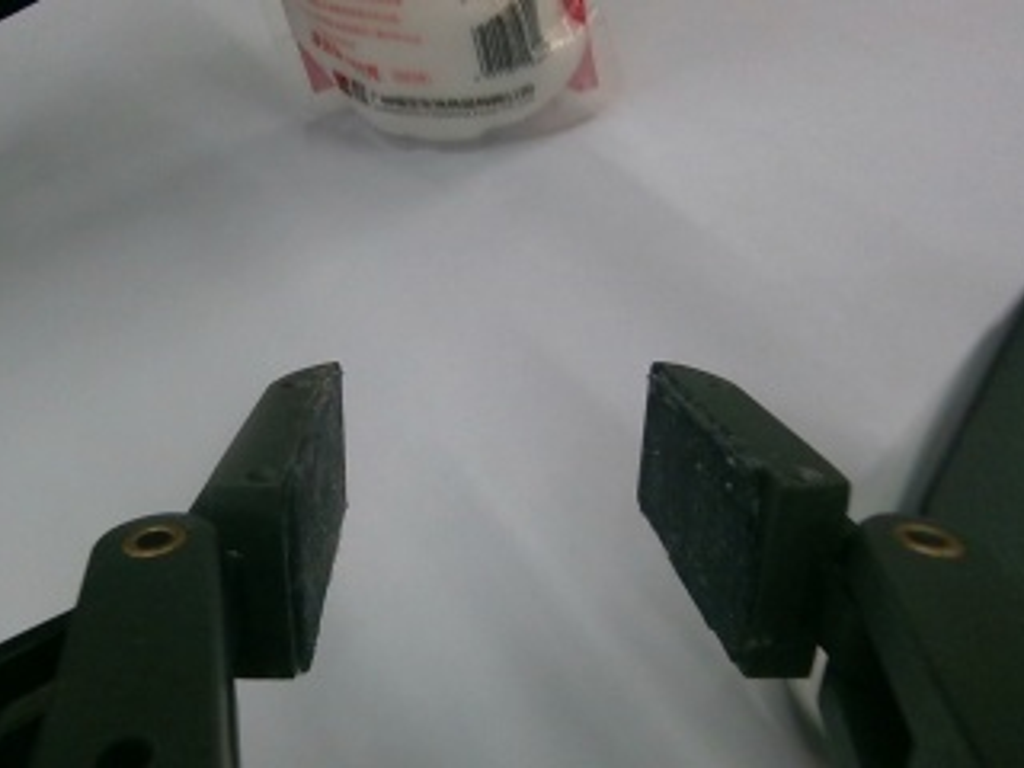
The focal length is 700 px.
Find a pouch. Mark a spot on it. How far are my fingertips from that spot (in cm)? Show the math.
Where the fingertips would meet: at (495, 424), depth ≈ 11.2 cm
Pouch: at (452, 49), depth ≈ 21.5 cm
Ahead = object depth - fingertip depth = 21.5 - 11.2 = 10.3 cm
Right of the fingertips ≈ -0.5 cm
Down from the fingertips ≈ -11.0 cm
Distance = √(ahead² + right² + down²) = √(10.3² + (-0.5)² + (-11.0)²) = 15.1 cm
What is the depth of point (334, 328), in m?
0.226
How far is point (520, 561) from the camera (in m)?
0.174
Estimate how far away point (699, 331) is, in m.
0.198
